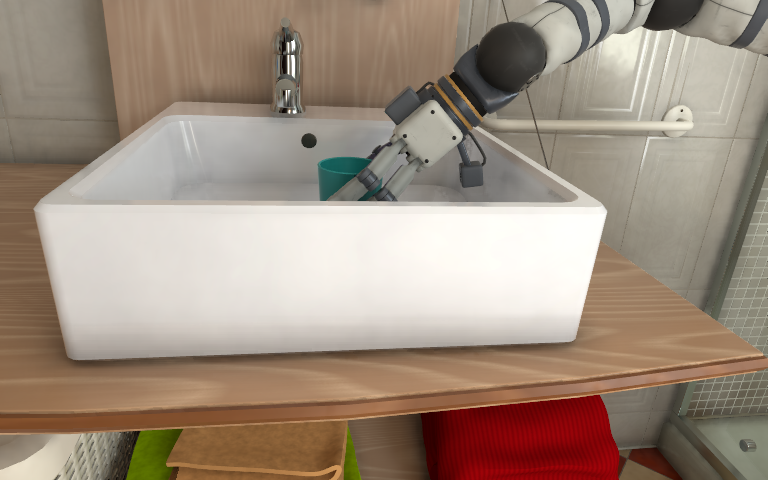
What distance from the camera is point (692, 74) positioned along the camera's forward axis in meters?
1.073

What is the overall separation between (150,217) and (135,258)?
0.117ft

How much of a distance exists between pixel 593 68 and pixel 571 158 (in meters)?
0.177

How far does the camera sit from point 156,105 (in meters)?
0.855

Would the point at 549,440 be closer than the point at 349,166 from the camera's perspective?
No

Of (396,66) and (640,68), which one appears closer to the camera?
(396,66)

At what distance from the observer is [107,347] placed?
16.90 inches

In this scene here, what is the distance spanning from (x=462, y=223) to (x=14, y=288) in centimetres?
45.1

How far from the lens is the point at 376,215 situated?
41.8 centimetres

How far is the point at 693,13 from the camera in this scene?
643mm

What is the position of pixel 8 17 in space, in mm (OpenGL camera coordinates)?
(-603, 357, -866)

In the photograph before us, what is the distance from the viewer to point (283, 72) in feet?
2.518

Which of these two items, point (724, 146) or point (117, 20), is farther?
point (724, 146)

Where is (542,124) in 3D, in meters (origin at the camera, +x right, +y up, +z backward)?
(0.294, 0.214, -0.999)

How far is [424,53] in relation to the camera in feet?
2.903

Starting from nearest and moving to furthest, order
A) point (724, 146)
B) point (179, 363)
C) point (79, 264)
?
point (79, 264) < point (179, 363) < point (724, 146)

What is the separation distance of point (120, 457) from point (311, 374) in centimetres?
58.3

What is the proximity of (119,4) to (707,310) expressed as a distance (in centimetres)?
136.8

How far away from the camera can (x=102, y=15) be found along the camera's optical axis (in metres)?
0.884

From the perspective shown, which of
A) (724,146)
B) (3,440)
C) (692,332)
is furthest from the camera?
(724,146)

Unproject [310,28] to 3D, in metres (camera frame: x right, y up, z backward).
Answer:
(-0.115, 0.331, -0.845)

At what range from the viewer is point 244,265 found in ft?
1.373

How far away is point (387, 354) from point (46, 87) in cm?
80.9
